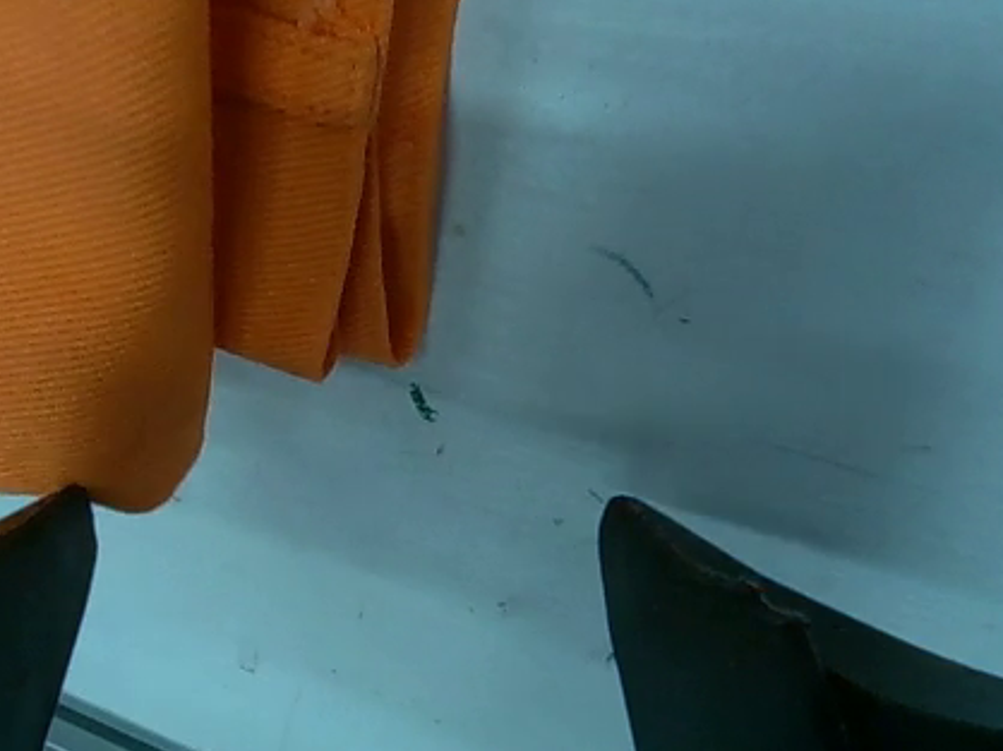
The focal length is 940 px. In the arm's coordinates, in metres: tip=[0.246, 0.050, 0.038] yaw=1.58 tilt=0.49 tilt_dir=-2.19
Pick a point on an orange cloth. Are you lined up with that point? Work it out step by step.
Orange cloth: pixel (8, 113)
Going straight down, the gripper lands at: (408, 431)
Error right in the picture ≈ -0.039 m
Error up in the picture ≈ 0.063 m
Picture right, in the arm's axes = (cos(yaw), sin(yaw)) = (cos(1.58), sin(1.58)) = (-0.009, 1.000)
Picture up, in the arm's axes = (-sin(yaw), cos(yaw)) = (-1.000, -0.009)
Move = error right × picture right + error up × picture up = -0.039 × (-0.009, 1.000) + 0.063 × (-1.000, -0.009) = (-0.063, -0.040) m
New position = tip + move = (0.246, 0.050) + (-0.063, -0.040) = (0.183, 0.010) m
Length of the move = √((-0.063)² + (-0.040)²) = 0.075 m
Lined up (within 0.02 m)? 0.075 ≥ 0.02, so no
